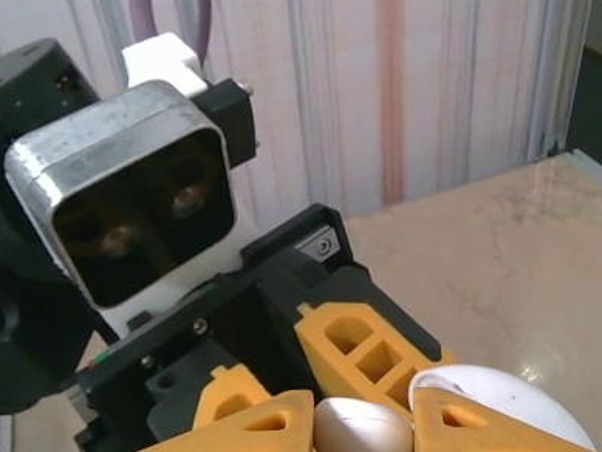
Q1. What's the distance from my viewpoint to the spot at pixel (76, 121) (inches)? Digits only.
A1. 5.4

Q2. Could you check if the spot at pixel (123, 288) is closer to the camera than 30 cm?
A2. Yes.

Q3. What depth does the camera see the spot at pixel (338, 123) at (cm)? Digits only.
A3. 75.5

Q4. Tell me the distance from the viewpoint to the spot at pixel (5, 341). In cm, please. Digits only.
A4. 25.3

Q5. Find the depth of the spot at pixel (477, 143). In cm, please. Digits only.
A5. 84.7

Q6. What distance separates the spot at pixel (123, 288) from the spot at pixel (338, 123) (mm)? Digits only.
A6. 631

